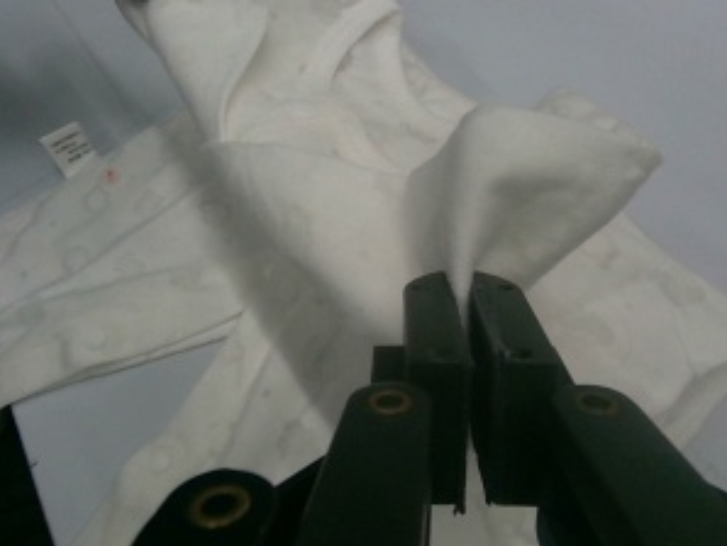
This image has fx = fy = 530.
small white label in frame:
yes
